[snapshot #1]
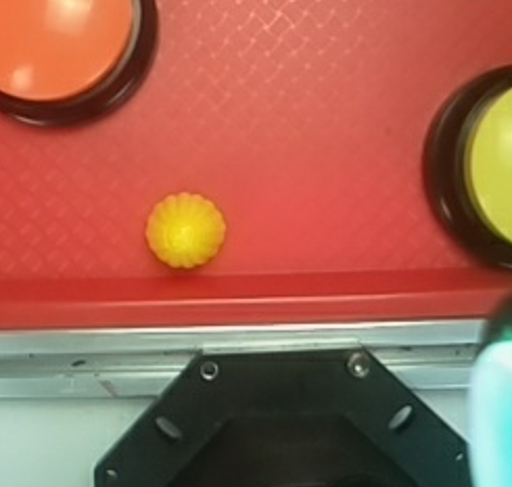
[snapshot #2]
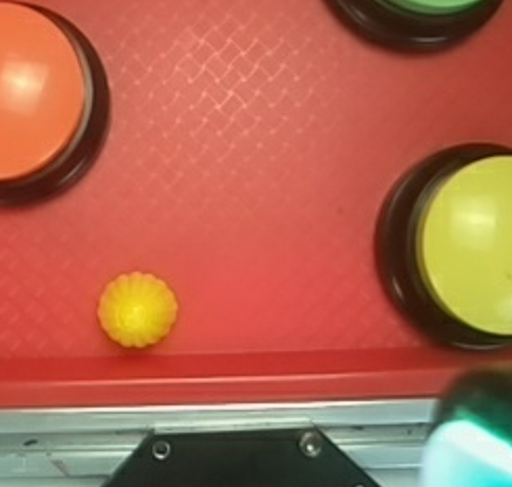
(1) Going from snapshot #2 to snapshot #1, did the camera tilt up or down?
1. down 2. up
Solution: 1
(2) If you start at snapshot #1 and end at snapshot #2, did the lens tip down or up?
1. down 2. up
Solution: 2
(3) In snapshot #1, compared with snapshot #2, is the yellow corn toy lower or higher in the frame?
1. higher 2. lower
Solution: 1
